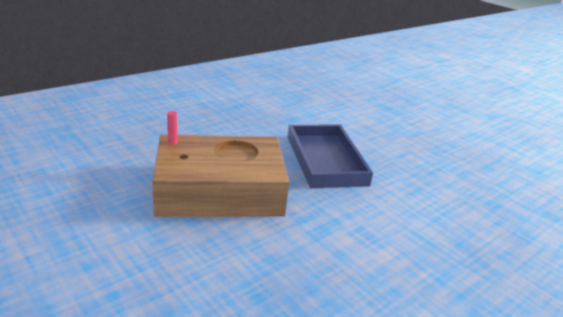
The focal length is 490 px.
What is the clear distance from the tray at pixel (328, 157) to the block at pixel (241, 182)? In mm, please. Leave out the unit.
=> 18
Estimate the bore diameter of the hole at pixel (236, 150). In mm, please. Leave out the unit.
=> 26
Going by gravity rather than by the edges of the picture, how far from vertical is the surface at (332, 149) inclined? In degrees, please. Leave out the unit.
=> 90
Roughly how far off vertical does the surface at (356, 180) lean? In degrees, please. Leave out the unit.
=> 0
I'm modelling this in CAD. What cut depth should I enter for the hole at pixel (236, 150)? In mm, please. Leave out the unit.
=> 4
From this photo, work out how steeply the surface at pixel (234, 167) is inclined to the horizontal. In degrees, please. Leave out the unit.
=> 0
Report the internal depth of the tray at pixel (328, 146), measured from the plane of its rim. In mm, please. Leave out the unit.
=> 8
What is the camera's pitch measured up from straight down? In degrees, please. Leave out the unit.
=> 60
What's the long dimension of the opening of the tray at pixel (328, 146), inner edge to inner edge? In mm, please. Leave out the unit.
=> 63
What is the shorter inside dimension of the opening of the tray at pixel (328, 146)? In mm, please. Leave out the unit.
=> 35
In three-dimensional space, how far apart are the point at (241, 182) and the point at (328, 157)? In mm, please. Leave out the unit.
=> 93
